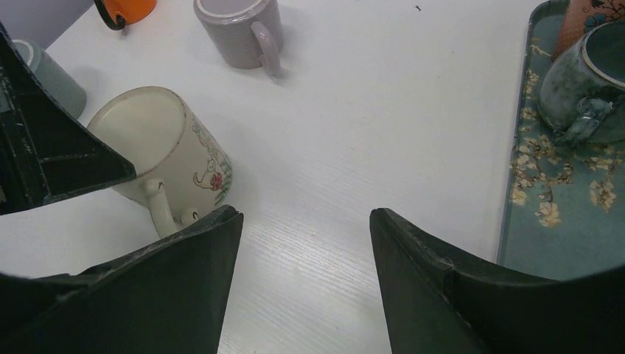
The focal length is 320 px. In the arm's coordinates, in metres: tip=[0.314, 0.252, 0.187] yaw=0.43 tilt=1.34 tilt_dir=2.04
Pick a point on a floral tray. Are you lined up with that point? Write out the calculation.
Floral tray: at (563, 230)
Spot straight below the gripper: (333, 276)
Gap right in the image ≈ 0.215 m
Gap up in the image ≈ 0.037 m
Image right, in the arm's axes = (cos(yaw), sin(yaw)) = (cos(0.43), sin(0.43)) = (0.909, 0.417)
Image up, in the arm's axes = (-sin(yaw), cos(yaw)) = (-0.417, 0.909)
Move = gap right * image right + gap up * image up = 0.215 * (0.909, 0.417) + 0.037 * (-0.417, 0.909) = (0.180, 0.123) m
New position = tip + move = (0.314, 0.252) + (0.180, 0.123) = (0.494, 0.375) m
Distance to move = sqrt(0.180^2 + 0.123^2) = 0.218 m
Lined up (within 0.02 m)? 0.218 >= 0.02, so no
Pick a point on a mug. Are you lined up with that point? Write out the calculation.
Mug: at (146, 125)
Spot straight below the gripper: (333, 276)
Gap right in the image ≈ -0.156 m
Gap up in the image ≈ 0.114 m
Image right, in the arm's axes = (cos(yaw), sin(yaw)) = (cos(0.43), sin(0.43)) = (0.909, 0.417)
Image up, in the arm's axes = (-sin(yaw), cos(yaw)) = (-0.417, 0.909)
Move = gap right * image right + gap up * image up = -0.156 * (0.909, 0.417) + 0.114 * (-0.417, 0.909) = (-0.189, 0.039) m
New position = tip + move = (0.314, 0.252) + (-0.189, 0.039) = (0.125, 0.291) m
Distance to move = sqrt((-0.189)^2 + 0.039^2) = 0.193 m
Lined up (within 0.02 m)? 0.193 >= 0.02, so no
